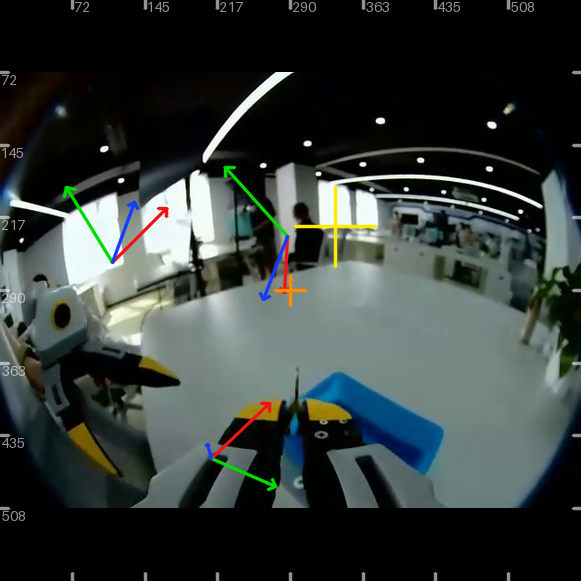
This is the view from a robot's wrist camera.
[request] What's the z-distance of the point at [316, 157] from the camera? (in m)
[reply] I'd estimate 3.09 m.
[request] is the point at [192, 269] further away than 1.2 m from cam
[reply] no
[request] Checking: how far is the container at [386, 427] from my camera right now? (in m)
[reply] Roughly 0.19 m from the viewpoint.
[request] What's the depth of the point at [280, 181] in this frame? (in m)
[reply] Approximately 3.46 m.
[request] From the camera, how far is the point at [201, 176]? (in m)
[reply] Somewhere near 3.10 m.
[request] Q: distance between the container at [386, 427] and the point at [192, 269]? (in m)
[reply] About 0.83 m apart.
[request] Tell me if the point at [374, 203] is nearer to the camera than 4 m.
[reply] no
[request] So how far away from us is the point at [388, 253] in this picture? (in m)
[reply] Somewhere near 2.34 m.
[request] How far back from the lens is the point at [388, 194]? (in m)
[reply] I'd estimate 4.78 m.
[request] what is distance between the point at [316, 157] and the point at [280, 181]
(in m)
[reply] Best guess: 0.94 m.
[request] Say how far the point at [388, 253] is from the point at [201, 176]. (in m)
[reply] That's roughly 3.94 m.
